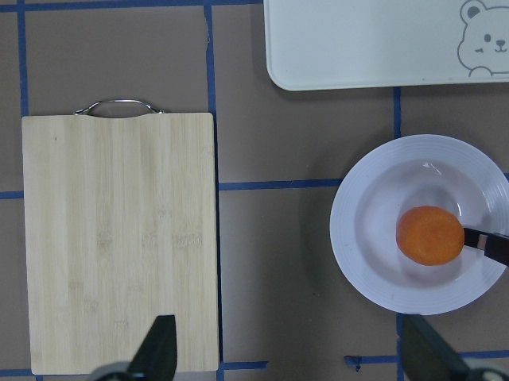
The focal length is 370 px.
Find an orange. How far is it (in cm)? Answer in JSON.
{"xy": [430, 234], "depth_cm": 41.5}
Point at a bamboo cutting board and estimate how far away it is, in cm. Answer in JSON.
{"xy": [121, 190], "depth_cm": 47.2}
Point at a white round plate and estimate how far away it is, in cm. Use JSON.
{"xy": [417, 170], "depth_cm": 46.9}
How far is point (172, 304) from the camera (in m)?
0.478
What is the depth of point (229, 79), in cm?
48.0
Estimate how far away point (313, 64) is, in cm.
47.7
